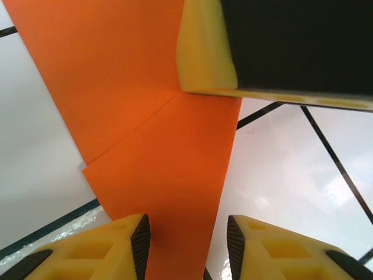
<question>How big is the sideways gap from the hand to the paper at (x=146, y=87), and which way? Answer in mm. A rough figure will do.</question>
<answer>23 mm to the left.</answer>
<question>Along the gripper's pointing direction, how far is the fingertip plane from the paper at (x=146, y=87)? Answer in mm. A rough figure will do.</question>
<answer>56 mm.</answer>
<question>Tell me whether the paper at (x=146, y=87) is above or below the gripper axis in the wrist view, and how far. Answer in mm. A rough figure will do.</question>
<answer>43 mm up.</answer>
